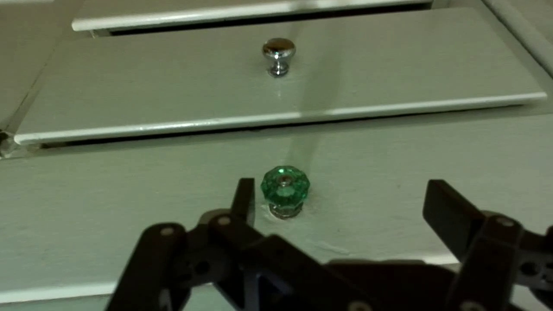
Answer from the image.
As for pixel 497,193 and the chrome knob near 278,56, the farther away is the chrome knob near 278,56.
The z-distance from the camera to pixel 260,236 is 3.9 inches.
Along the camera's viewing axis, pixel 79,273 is 7.7 inches out.
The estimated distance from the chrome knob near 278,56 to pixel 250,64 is 1.5 inches.
